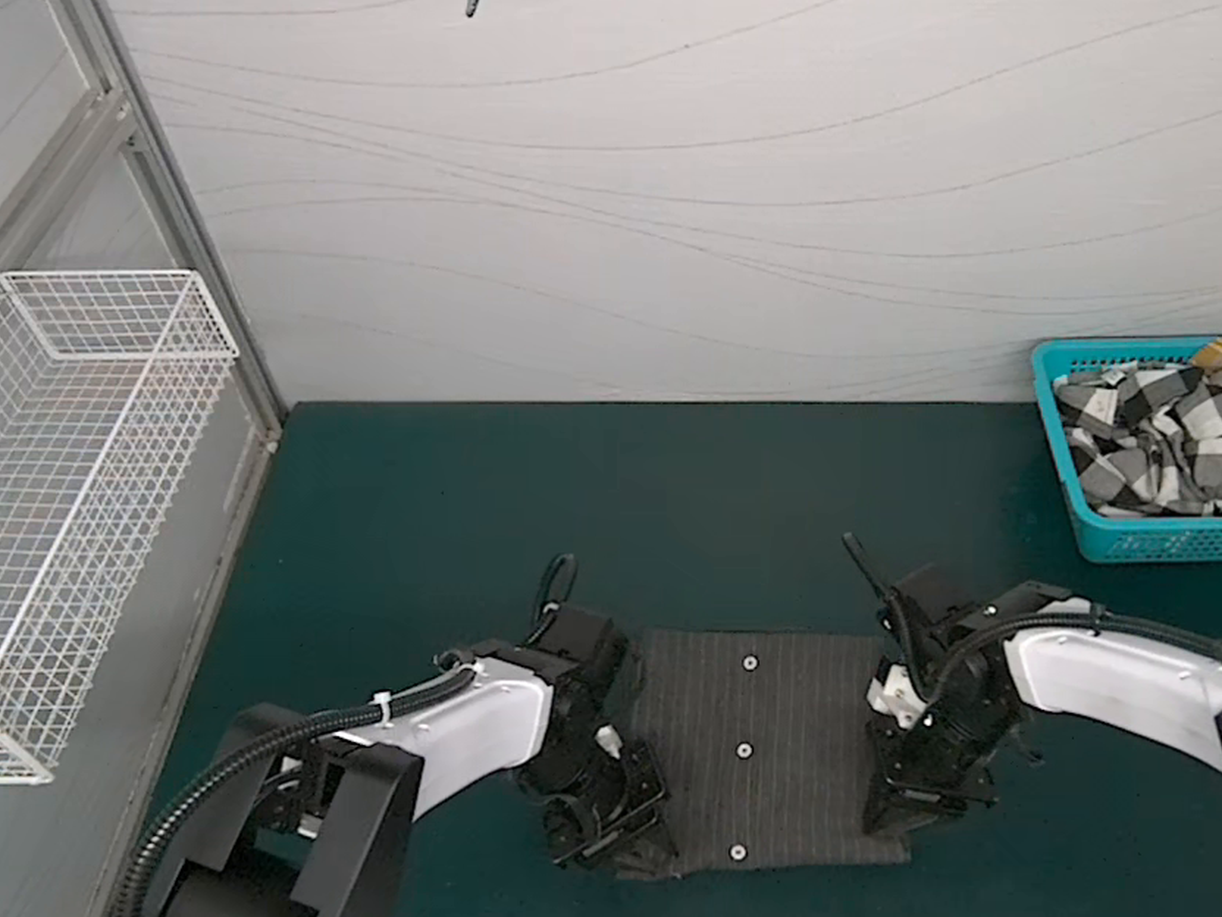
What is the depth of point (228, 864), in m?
0.48
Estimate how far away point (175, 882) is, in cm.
47.9
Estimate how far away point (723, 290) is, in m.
1.16
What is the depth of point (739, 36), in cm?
93.7
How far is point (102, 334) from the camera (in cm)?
81.4
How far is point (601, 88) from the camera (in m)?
0.98
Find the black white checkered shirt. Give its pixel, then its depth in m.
(1147, 435), 1.120 m
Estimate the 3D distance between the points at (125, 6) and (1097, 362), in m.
0.99
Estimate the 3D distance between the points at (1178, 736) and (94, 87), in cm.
100.8
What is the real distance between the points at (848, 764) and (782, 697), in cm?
8.4
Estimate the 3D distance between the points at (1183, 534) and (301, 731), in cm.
84.5
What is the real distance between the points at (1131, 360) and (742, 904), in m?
0.71
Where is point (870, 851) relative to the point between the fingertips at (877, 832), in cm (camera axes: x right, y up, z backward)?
-1.0, -0.7, 2.8
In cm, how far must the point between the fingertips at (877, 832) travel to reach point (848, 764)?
6.1
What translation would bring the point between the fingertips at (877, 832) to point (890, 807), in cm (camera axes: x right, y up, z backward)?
0.0, 4.4, 8.2
